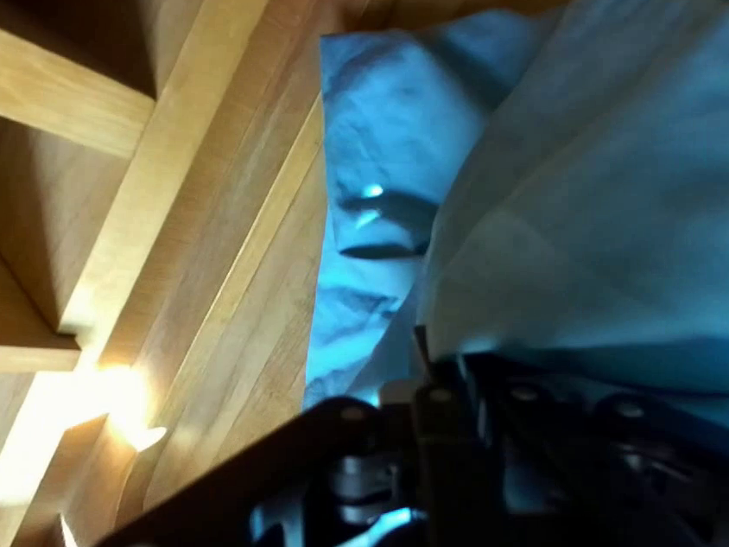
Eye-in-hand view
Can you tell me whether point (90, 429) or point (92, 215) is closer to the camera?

Point (92, 215), I think.

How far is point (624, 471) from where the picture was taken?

The depth is 9.7 centimeters.

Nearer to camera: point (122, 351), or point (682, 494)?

Point (682, 494) is nearer.

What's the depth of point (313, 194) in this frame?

Estimated at 36.0 centimeters.

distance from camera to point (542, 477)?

Somewhere near 10.5 centimeters.

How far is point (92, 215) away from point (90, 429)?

Around 27.4 centimeters.

